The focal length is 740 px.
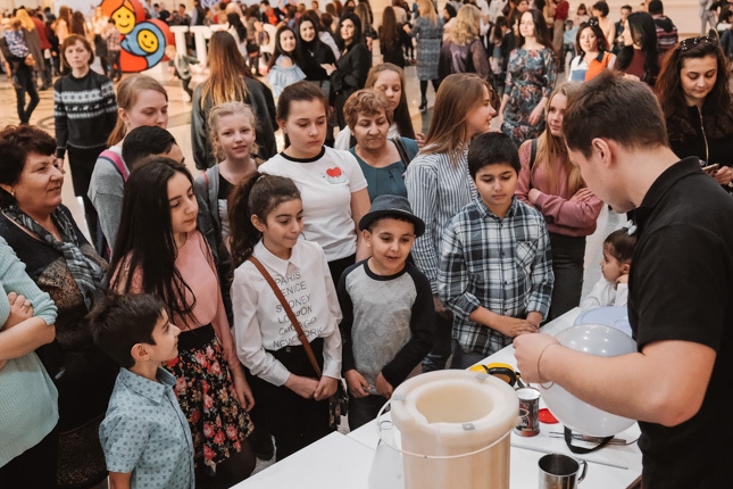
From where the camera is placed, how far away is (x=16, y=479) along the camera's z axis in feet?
6.85

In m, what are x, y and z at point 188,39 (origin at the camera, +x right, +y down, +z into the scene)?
(-3.52, -4.05, 14.87)

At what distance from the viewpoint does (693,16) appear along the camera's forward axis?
18.1m

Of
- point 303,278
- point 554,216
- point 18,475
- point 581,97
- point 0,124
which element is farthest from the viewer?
point 0,124

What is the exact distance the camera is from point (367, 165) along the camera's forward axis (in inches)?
131

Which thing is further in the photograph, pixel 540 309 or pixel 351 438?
pixel 540 309

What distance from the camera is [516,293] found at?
9.08 ft

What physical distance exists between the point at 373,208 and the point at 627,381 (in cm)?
153

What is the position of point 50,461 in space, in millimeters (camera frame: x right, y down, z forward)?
(-915, 628, 2171)

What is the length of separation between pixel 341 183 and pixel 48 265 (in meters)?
1.25

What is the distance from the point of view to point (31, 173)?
233cm

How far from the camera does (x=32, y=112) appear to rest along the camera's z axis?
38.2 ft

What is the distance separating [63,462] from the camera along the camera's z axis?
2.38 m

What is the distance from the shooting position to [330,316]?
2.66 meters

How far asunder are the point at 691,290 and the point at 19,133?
6.71 feet

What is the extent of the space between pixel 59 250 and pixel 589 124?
1663 mm

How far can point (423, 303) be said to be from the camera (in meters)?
2.69

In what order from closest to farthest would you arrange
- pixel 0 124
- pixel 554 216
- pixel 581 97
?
pixel 581 97, pixel 554 216, pixel 0 124

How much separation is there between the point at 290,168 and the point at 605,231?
3572 millimetres

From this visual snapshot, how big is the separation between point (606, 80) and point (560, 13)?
12.8 m

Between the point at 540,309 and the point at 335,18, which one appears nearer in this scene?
the point at 540,309

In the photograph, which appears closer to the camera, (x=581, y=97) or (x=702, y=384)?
(x=702, y=384)

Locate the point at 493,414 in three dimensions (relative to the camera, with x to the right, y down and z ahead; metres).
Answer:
(0.26, 0.34, 1.48)
